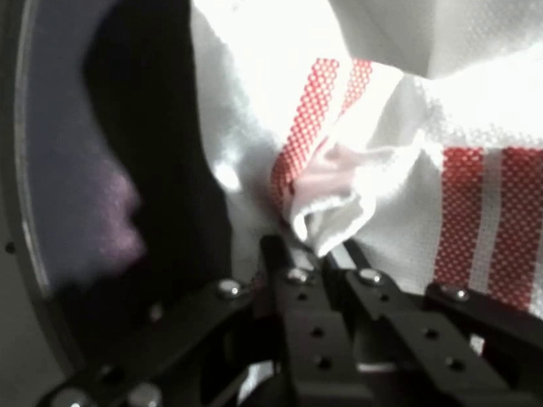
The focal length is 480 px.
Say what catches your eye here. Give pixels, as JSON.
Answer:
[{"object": "pan", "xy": [60, 128]}]

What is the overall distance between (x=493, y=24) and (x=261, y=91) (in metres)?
0.080

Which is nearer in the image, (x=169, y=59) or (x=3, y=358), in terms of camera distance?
(x=169, y=59)

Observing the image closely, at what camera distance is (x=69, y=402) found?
0.080 metres

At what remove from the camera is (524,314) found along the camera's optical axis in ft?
0.404

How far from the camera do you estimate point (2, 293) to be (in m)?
0.197

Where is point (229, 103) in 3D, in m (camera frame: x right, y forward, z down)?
(-0.014, 0.153, -0.032)

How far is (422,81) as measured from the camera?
17.2 centimetres

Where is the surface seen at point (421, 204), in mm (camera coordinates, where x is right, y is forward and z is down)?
(51, 172, 0)

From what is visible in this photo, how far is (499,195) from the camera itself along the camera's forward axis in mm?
169

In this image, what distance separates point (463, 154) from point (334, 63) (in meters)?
0.055

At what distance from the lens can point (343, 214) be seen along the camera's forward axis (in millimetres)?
156

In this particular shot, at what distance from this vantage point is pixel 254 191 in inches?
6.48

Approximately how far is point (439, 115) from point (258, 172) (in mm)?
64

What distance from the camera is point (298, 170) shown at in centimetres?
15.8

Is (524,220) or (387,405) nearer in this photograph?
(387,405)

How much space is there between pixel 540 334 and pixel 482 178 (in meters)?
0.068

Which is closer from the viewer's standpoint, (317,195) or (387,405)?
(387,405)
